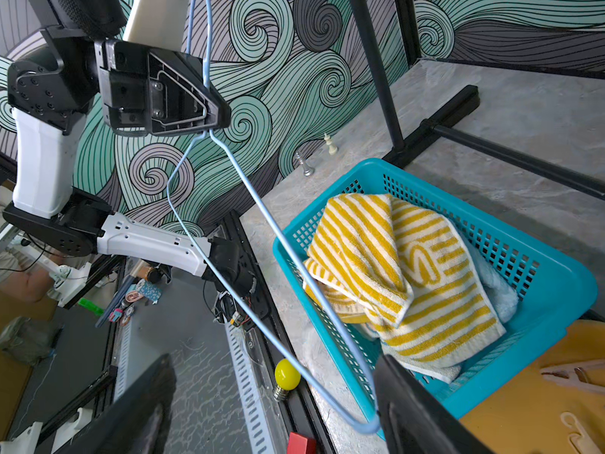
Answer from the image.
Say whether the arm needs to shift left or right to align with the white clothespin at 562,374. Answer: For the white clothespin at 562,374, it's right.
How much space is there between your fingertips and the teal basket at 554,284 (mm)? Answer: About 358 mm from the teal basket at 554,284.
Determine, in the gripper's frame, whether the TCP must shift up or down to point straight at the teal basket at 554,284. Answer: The gripper should go down.
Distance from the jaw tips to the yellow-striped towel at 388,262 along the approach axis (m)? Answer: The yellow-striped towel at 388,262 is 0.212 m ahead.
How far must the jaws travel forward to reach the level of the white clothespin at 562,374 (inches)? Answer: 4.9 in more.
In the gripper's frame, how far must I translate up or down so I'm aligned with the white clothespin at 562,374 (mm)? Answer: Move 179 mm down.
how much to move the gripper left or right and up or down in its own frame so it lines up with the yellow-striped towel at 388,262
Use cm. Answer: It's 15.0 cm right and 9.9 cm down.
